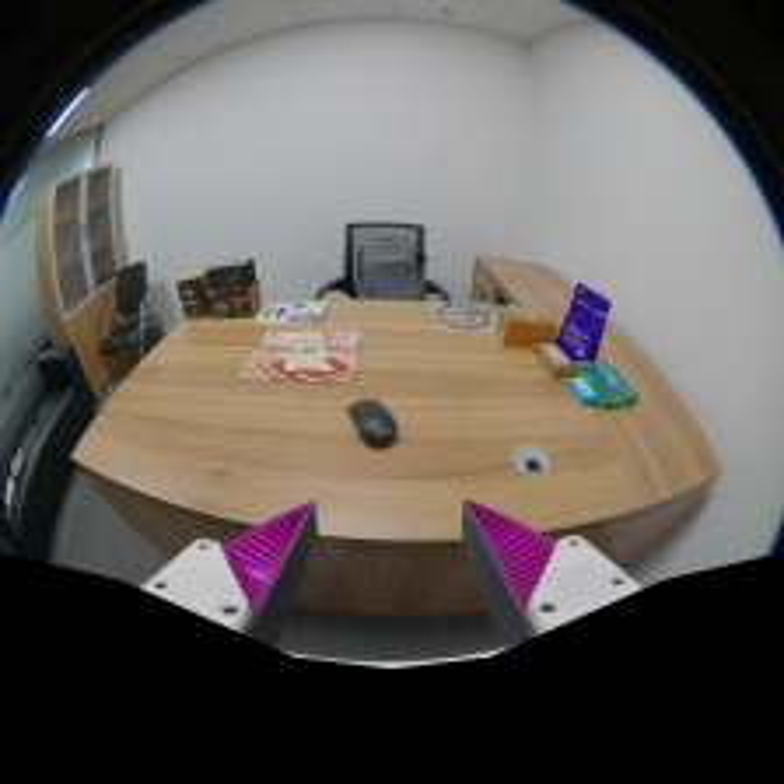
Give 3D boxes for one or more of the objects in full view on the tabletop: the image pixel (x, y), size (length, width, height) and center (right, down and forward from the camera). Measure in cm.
black computer mouse: [376, 425], [9.9, 5.4, 3.0], [-3.2, 4.9, 50.0] cm

